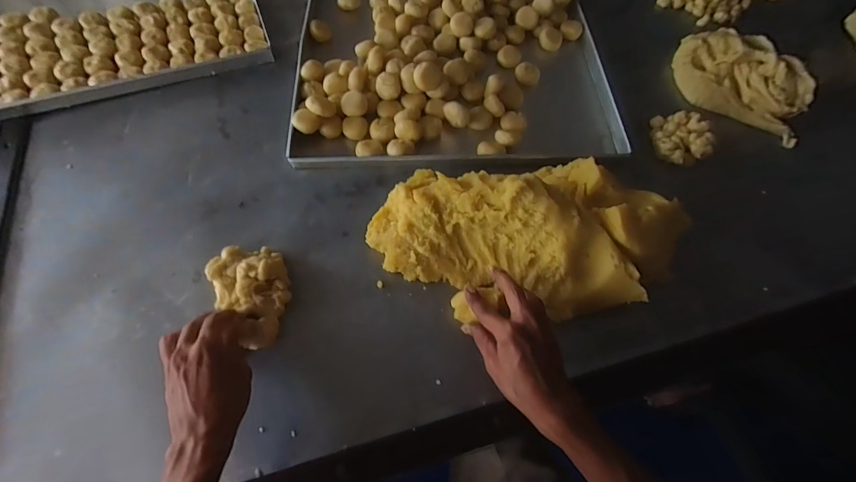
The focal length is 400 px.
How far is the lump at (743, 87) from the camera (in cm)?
71.0
